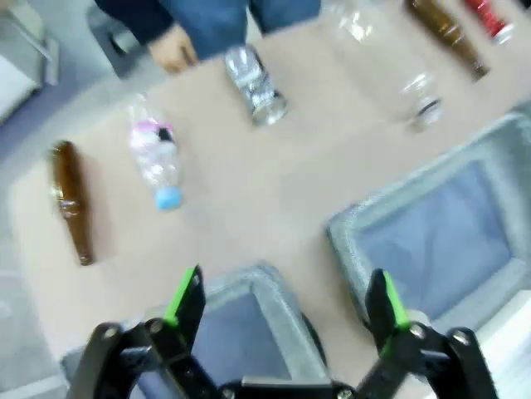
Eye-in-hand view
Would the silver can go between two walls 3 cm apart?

No

